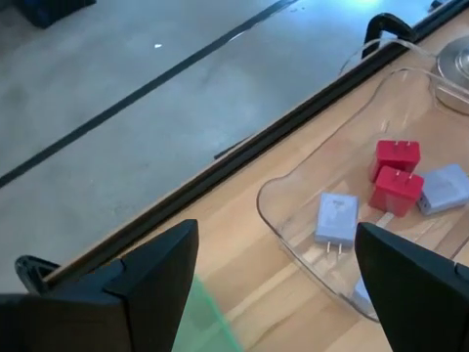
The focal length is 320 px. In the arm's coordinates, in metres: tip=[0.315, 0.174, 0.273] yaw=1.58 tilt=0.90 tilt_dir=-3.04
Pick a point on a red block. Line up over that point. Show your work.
Red block: at (396, 196)
Where the gripper would land: (285, 327)
Offset right in the image: about 0.131 m
Offset up in the image: about 0.126 m
Image right, in the arm's axes = (cos(yaw), sin(yaw)) = (cos(1.58), sin(1.58)) = (-0.009, 1.000)
Image up, in the arm's axes = (-sin(yaw), cos(yaw)) = (-1.000, -0.009)
Move = offset right * image right + offset up * image up = 0.131 * (-0.009, 1.000) + 0.126 * (-1.000, -0.009) = (-0.127, 0.130) m
Target = tip + move = (0.315, 0.174) + (-0.127, 0.130) = (0.188, 0.304) m
Distance to move = sqrt((-0.127)^2 + 0.130^2) = 0.182 m
Lined up before the move (within 0.02 m)? 0.182 >= 0.02, so no
